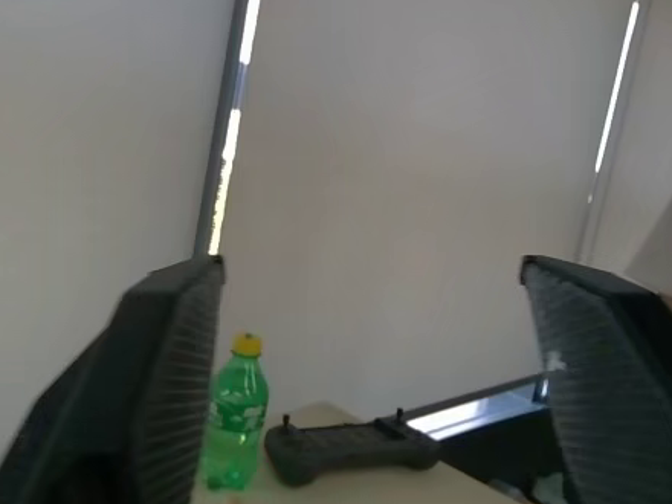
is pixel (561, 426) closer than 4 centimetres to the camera no
